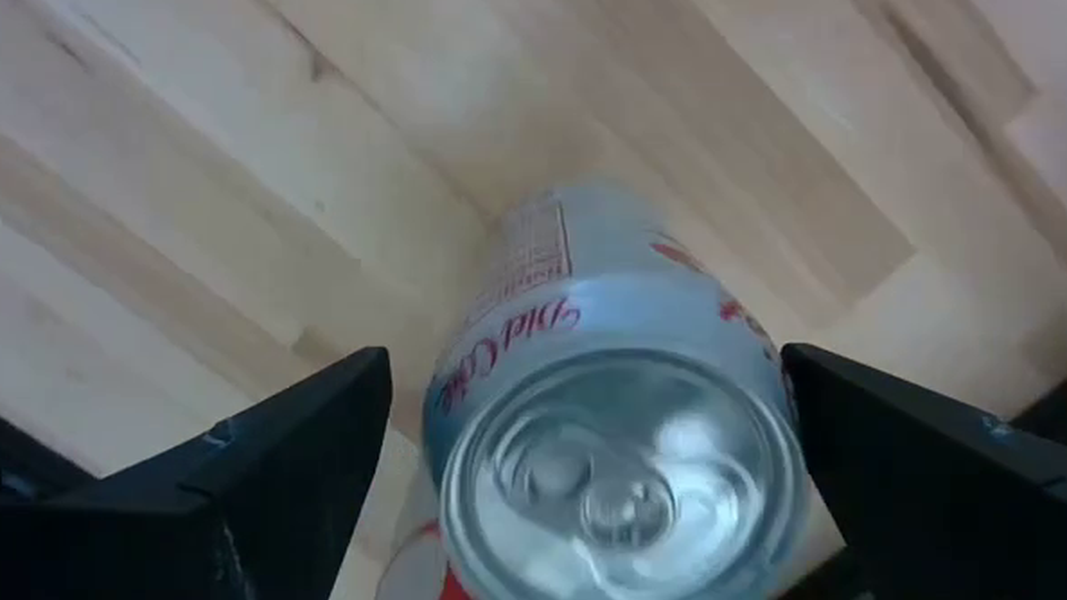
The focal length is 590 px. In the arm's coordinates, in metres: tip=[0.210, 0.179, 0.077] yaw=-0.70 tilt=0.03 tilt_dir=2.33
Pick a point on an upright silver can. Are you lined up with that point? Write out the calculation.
Upright silver can: at (613, 442)
Going straight down, the gripper lands at: (596, 379)
Gap right in the image ≈ 0.001 m
Gap up in the image ≈ 0.005 m (as if seen from straight overhead; perspective puts the point's pixel below the landing spot)
Image right, in the arm's axes = (cos(yaw), sin(yaw)) = (cos(-0.70), sin(-0.70)) = (0.765, -0.644)
Image up, in the arm's axes = (-sin(yaw), cos(yaw)) = (0.644, 0.765)
Move = gap right · image right + gap up · image up = 0.001 · (0.765, -0.644) + 0.005 · (0.644, 0.765) = (0.004, 0.003) m
Target = tip + move = (0.210, 0.179) + (0.004, 0.003) = (0.214, 0.182) m
Distance to move = √(0.004² + 0.003²) = 0.005 m
Lined up (within 0.02 m)? 0.005 < 0.02, so yes
